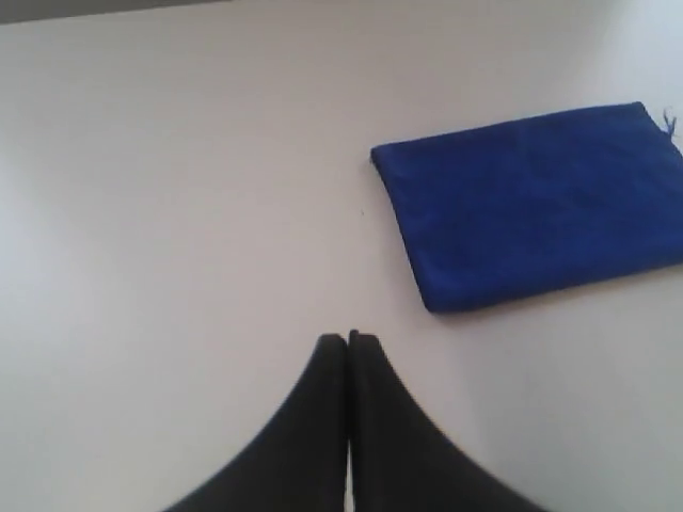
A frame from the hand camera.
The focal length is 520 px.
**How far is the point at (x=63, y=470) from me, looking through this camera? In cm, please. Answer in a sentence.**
The distance from the camera to the point at (x=63, y=470) comes out to 35.9 centimetres.

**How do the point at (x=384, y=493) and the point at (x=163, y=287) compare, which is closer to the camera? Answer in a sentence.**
Between the point at (x=384, y=493) and the point at (x=163, y=287), the lens is nearest to the point at (x=384, y=493).

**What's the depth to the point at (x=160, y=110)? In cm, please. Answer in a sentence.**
By my estimate, the point at (x=160, y=110) is 56.1 centimetres from the camera.

